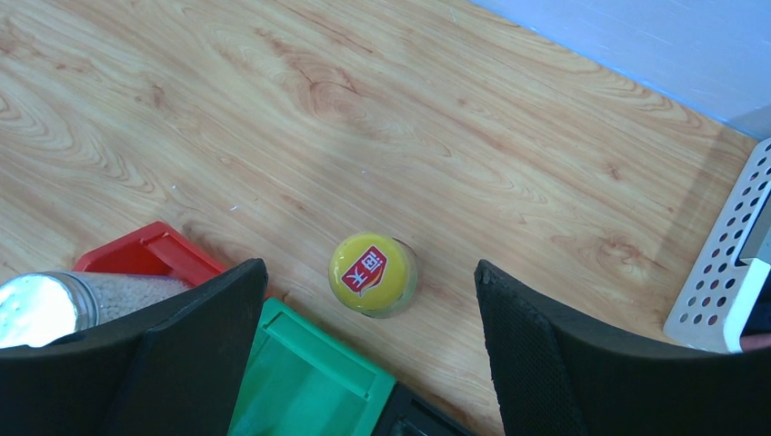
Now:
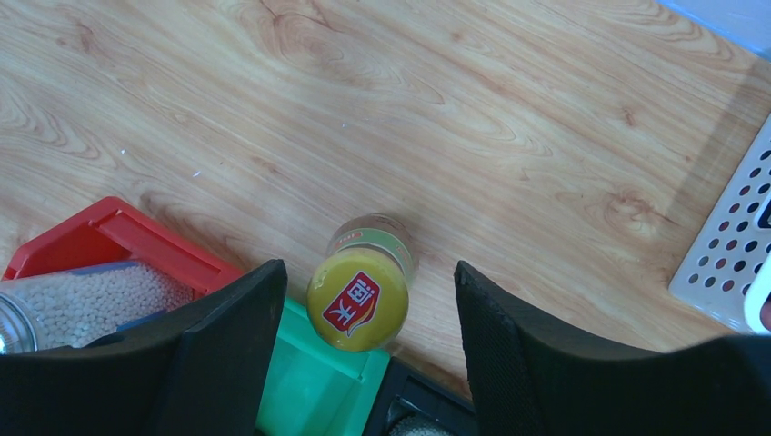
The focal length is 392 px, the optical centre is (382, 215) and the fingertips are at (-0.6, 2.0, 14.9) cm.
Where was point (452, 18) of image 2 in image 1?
[458, 88]
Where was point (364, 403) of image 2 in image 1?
[367, 421]
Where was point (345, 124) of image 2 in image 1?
[364, 171]
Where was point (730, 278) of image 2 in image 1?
[714, 313]
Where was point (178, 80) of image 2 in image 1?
[227, 130]
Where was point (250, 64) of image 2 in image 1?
[288, 120]
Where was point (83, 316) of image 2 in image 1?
[132, 308]
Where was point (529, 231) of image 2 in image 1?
[527, 269]
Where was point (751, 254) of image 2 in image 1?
[730, 290]
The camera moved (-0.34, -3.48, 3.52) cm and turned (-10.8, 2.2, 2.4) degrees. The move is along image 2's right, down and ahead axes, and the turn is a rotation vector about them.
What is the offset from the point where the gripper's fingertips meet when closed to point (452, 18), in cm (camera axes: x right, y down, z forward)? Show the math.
Match in image 1: (458, 88)
Lens distortion: small
With the camera's turn undone = (458, 88) rotated by (10.8, -2.2, -2.4) degrees = (441, -2)
Disparity in y = -2 - 18 = -20 px
Pixels from centre = -2 - 215 = -217 px
Depth = (focal length * move down - pixels from centre * move ahead) / disparity = (392 * (-3.48) - (-217) * 3.52) / (-20) = (-1364.16 - (-763.84)) / (-20) = -600.32 / (-20) = 30.0 cm
Right of the camera = (x - centre x) * depth / focal length = (452 - 382) * 30.0 / 392 = 5.4 cm
Down from the camera = (y - centre y) * depth / focal length = (18 - 215) * 30.0 / 392 = -15.1 cm
Offset = (right, down, depth) - fingertips = (5.4, -15.1, 30.0) - (-0.6, 2.0, 14.9) = (6.0, -17.1, 15.1) cm
Between the fingers? no
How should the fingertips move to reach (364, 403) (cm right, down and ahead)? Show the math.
Match in image 1: (367, 421)
Lens distortion: small
With the camera's turn undone = (367, 421) rotated by (10.8, -2.2, -2.4) degrees = (360, 335)
Disparity in y = 335 - 403 = -68 px
Pixels from centre = 335 - 215 = 120 px
Depth = (focal length * move down - pixels from centre * move ahead) / disparity = (392 * (-3.48) - 120 * 3.52) / (-68) = (-1364.16 - 422.4) / (-68) = -1786.56 / (-68) = 26.3 cm
Right of the camera = (x - centre x) * depth / focal length = (364 - 382) * 26.3 / 392 = -1.2 cm
Down from the camera = (y - centre y) * depth / focal length = (403 - 215) * 26.3 / 392 = 12.6 cm
Offset = (right, down, depth) - fingertips = (-1.2, 12.6, 26.3) - (-0.6, 2.0, 14.9) = (-0.6, 10.6, 11.4) cm
Between the fingers? no
